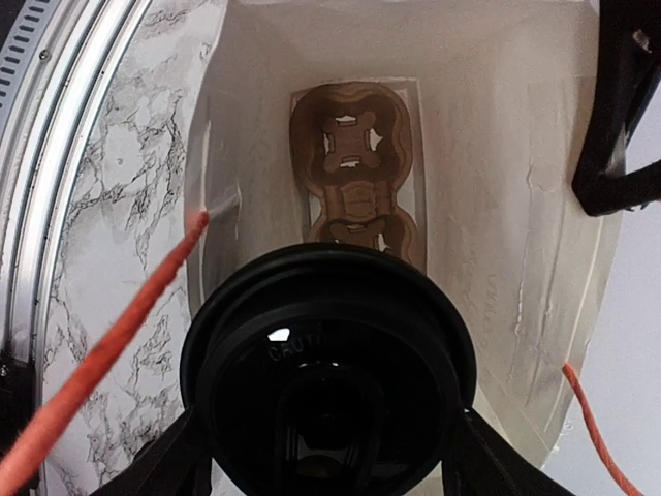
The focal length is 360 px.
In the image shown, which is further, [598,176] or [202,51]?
[202,51]

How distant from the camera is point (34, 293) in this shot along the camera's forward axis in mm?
264

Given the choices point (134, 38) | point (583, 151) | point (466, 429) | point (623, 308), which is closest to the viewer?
point (466, 429)

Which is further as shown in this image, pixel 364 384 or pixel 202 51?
pixel 202 51

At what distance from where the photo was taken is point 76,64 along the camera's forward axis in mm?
241

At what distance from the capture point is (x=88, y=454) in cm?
30.7

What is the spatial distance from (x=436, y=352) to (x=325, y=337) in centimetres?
2.7

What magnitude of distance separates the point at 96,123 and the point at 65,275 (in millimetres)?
142

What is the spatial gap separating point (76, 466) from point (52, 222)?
29.6 centimetres

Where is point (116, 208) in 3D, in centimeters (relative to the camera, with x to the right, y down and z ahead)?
(-18.6, -3.3, 28.4)

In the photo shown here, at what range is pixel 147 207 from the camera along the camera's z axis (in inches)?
11.69

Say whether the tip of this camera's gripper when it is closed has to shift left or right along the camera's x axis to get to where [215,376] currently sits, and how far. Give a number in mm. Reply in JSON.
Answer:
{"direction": "left", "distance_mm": 28}

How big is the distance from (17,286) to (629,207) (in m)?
0.431

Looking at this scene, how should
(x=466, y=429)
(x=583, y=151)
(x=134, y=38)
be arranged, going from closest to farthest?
(x=466, y=429), (x=583, y=151), (x=134, y=38)

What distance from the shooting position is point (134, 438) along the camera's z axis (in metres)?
0.330

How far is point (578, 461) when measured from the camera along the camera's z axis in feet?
1.370

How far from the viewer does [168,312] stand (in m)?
0.324

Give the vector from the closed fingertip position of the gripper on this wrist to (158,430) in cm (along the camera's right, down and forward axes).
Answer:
(-18.8, 16.0, 24.7)

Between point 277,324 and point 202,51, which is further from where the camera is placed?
point 202,51

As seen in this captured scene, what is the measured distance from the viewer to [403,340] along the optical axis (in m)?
0.080

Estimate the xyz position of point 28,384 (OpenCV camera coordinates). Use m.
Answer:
(-0.313, 0.148, 0.269)

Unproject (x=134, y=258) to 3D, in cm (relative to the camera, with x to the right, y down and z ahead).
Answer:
(-17.4, 1.3, 30.0)

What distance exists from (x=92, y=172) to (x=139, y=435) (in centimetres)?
29.1

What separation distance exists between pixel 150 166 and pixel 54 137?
0.100 metres

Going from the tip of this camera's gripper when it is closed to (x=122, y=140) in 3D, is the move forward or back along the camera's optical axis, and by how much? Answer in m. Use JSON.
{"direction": "forward", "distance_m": 0.180}

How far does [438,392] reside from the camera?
3.25 inches

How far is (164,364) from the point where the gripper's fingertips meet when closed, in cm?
29.8
